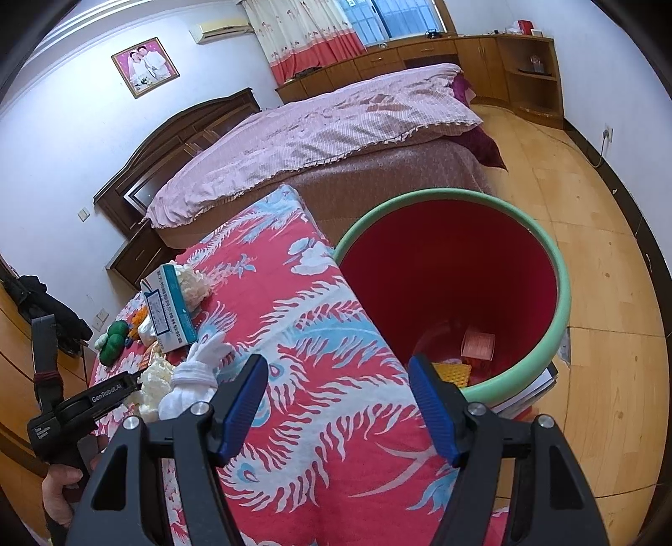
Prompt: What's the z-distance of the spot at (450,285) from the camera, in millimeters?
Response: 354 mm

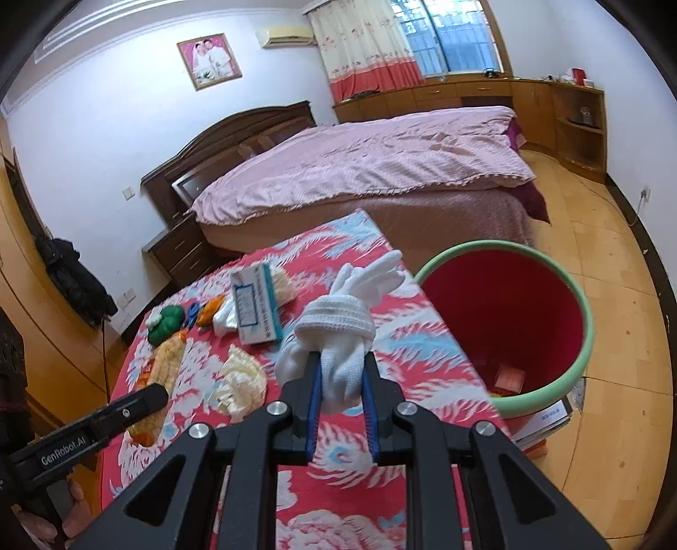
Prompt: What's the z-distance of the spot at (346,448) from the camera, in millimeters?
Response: 178 mm

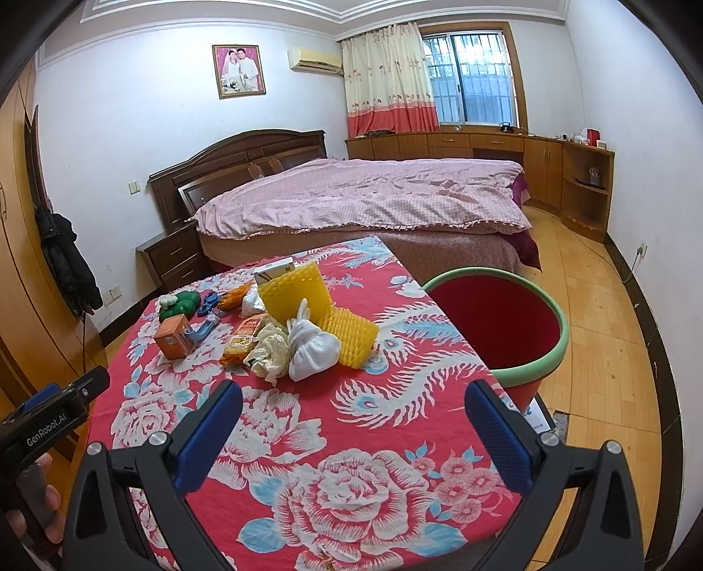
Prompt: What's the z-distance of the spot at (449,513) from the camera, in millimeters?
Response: 138 mm

